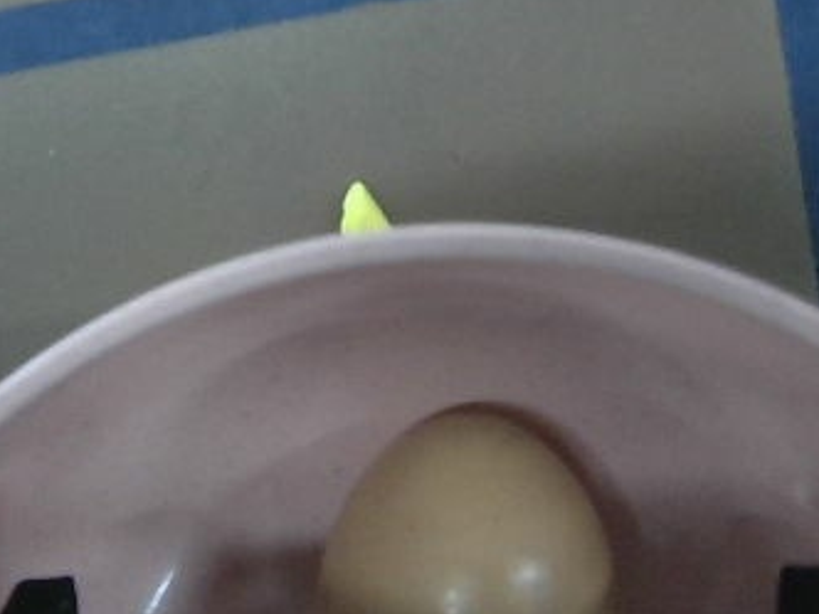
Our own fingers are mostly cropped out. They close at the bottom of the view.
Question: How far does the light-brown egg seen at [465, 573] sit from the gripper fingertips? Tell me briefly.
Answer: Around 10 millimetres to the light-brown egg seen at [465, 573].

